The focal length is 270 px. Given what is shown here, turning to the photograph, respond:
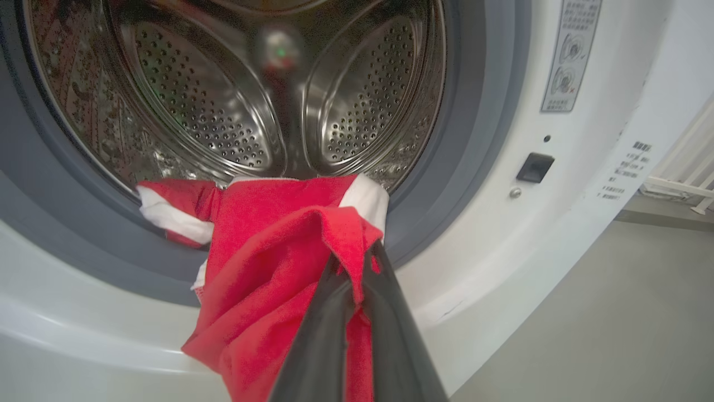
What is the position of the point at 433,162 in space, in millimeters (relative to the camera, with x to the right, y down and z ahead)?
(59, -25, 206)

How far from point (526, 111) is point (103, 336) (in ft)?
1.23

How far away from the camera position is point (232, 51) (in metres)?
0.42

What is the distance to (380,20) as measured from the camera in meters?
0.42

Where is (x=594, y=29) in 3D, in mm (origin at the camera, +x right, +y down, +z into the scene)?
(134, -93, 143)

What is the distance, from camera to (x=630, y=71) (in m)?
0.15

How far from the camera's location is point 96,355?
223 mm

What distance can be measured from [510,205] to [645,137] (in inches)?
3.68

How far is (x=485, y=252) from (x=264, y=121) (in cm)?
41.4

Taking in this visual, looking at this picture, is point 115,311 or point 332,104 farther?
point 332,104

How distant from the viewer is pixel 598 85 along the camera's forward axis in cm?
16.0

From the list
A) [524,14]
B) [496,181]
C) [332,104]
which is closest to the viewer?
[524,14]

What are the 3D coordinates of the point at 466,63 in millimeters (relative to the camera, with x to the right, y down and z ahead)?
(66, -78, 159)

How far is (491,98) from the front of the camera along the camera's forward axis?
0.16 m

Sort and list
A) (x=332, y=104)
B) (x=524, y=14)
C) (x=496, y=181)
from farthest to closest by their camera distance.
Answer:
(x=332, y=104)
(x=496, y=181)
(x=524, y=14)

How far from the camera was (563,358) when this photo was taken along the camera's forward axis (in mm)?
627

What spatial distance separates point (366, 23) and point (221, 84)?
25.3cm

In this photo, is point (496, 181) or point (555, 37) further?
point (496, 181)

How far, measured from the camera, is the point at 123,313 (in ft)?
0.72

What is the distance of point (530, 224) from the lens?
0.726 ft

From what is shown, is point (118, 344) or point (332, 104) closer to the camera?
point (118, 344)

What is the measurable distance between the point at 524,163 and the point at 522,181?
1.6 centimetres

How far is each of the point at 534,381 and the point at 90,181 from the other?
80.5 centimetres
